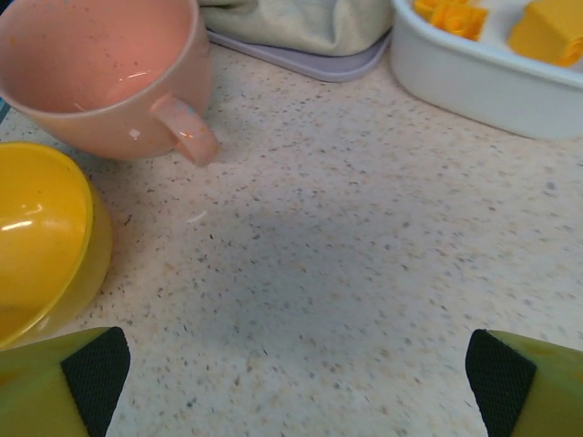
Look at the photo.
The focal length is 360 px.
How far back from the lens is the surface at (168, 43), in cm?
Roughly 23.5 cm
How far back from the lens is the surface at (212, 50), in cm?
Roughly 28.3 cm
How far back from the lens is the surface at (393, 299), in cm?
Roughly 19.9 cm
